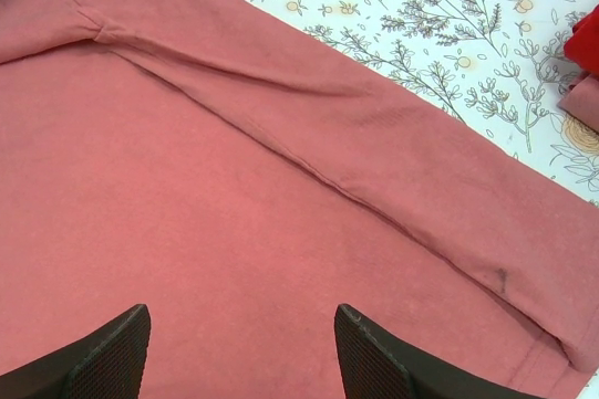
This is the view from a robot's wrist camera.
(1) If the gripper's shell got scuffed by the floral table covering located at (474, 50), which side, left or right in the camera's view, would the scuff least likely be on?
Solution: left
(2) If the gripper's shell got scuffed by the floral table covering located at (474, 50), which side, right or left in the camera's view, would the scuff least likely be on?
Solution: left
